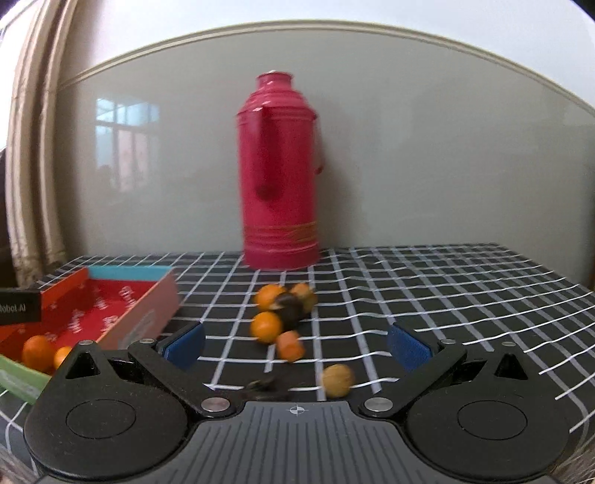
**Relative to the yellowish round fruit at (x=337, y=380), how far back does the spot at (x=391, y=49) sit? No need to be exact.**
About 298 mm.

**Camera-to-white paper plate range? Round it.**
I don't see a white paper plate.

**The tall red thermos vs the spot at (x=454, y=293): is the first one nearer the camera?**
No.

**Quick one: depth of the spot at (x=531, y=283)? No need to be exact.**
About 360 mm.

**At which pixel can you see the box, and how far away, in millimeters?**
(x=123, y=298), 349 mm

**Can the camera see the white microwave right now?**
No.

